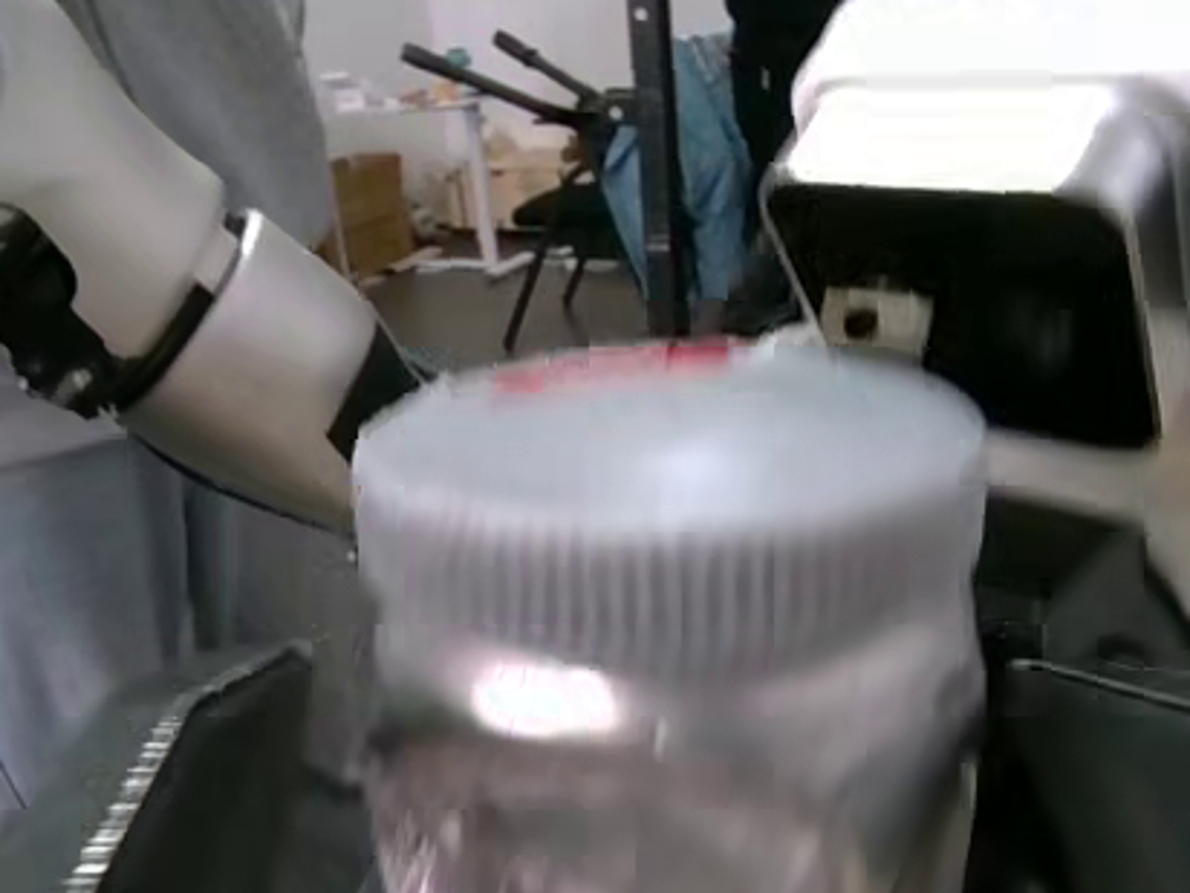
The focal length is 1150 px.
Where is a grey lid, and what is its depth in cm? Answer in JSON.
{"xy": [651, 527], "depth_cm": 7.8}
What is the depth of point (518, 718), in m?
0.084
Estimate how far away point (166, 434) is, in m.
0.279
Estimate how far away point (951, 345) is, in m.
0.117
